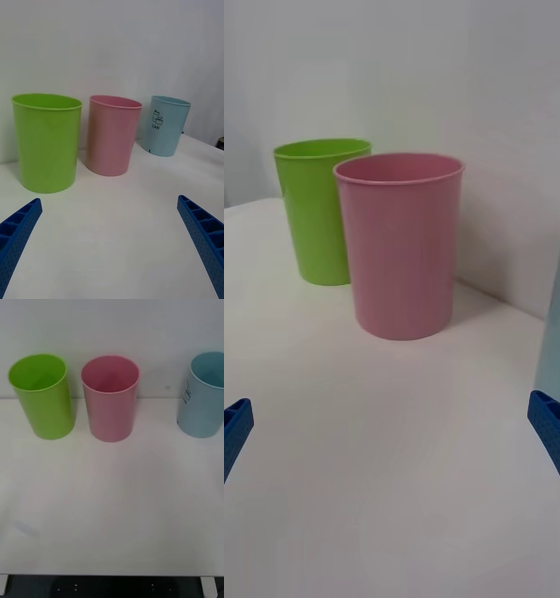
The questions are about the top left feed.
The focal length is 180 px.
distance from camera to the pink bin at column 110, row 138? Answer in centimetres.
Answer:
48.2
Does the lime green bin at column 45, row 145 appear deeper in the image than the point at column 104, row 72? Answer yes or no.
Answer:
No.
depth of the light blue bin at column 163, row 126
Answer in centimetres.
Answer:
65.1
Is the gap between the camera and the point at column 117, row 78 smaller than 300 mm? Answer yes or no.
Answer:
No.
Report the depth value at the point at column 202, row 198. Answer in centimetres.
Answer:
48.7
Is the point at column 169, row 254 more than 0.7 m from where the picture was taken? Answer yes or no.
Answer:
No.
